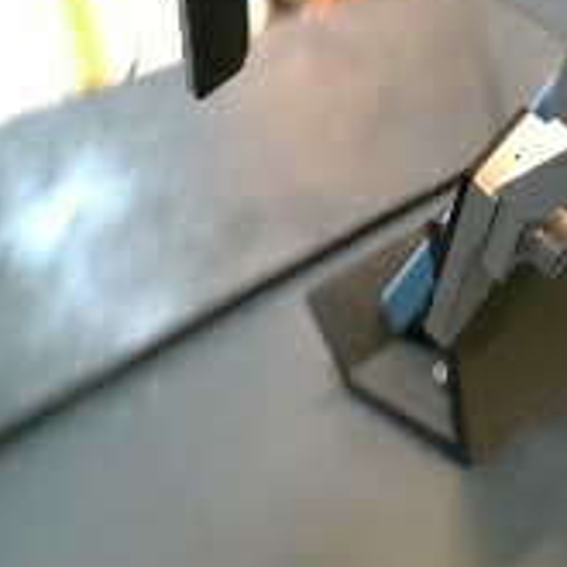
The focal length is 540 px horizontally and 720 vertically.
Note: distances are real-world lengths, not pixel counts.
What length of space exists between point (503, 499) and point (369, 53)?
426 millimetres

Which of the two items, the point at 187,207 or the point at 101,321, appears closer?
the point at 101,321

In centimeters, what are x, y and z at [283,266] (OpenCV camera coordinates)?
(0.0, -1.0, 41.9)

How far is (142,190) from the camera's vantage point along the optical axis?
1.398 ft

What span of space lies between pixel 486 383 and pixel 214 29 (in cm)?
13.9

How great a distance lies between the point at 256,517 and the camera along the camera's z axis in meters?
0.220

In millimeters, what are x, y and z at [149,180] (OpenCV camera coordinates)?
(-107, -62, 432)

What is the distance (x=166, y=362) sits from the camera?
368mm

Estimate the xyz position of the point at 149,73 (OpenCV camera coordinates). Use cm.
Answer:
(-12.0, -14.1, 48.0)

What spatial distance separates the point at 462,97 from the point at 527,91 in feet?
0.201

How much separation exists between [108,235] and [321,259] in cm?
16.6

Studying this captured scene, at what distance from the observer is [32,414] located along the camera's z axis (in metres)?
0.342

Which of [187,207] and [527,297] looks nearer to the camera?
[527,297]

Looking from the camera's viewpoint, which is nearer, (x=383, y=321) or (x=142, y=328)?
(x=383, y=321)

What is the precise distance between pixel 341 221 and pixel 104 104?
21.4 centimetres

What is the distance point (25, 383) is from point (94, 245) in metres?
0.090

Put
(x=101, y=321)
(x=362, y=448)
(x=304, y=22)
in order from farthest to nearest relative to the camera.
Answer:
(x=304, y=22), (x=101, y=321), (x=362, y=448)

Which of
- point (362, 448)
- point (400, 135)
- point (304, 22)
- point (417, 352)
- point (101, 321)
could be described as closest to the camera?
point (362, 448)

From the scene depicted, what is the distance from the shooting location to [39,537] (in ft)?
0.824

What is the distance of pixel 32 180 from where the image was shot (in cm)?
41.3

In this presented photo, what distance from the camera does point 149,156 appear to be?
0.442m

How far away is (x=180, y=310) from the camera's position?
387mm

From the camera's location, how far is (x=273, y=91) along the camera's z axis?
498 millimetres
